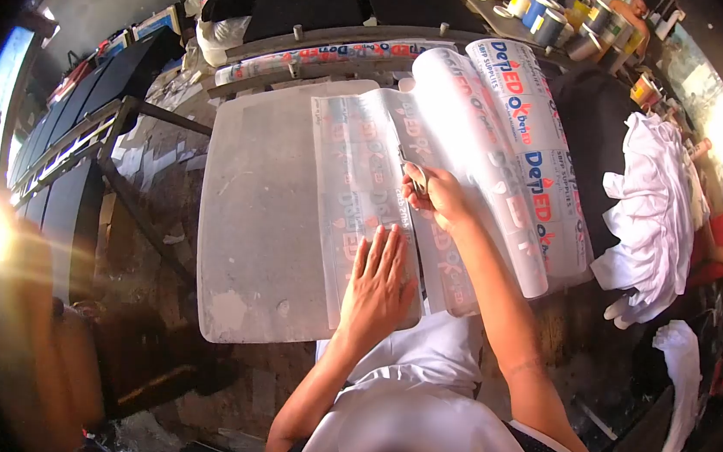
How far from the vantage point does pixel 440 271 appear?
442mm

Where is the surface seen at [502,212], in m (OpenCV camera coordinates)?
(0.211, -0.020, 0.362)

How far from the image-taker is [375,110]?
1.760ft

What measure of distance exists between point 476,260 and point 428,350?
30.6cm

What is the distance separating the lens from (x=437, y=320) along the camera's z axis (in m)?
0.587

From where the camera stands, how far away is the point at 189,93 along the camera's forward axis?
156.2cm

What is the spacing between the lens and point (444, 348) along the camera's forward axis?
0.549m

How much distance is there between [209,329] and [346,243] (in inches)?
11.94

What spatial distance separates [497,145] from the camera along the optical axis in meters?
0.374

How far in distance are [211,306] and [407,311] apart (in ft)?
1.139

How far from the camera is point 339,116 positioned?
53.7 cm

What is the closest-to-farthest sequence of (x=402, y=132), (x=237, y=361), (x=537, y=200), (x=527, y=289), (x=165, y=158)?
(x=527, y=289)
(x=537, y=200)
(x=402, y=132)
(x=237, y=361)
(x=165, y=158)

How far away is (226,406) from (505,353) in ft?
4.504

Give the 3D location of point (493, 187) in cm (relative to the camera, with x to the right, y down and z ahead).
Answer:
(20.4, -6.1, 37.6)

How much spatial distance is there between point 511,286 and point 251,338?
0.431 metres

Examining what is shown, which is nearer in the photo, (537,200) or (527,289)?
(527,289)

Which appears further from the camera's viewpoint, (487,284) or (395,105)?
(395,105)

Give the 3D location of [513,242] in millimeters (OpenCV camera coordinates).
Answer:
(225, 24, 350)

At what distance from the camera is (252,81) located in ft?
2.103

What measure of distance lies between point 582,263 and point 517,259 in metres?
0.184

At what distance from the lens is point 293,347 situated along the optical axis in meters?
1.121

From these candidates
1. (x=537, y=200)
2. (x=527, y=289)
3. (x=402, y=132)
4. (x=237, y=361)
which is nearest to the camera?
(x=527, y=289)

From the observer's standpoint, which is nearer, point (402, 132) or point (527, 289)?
point (527, 289)
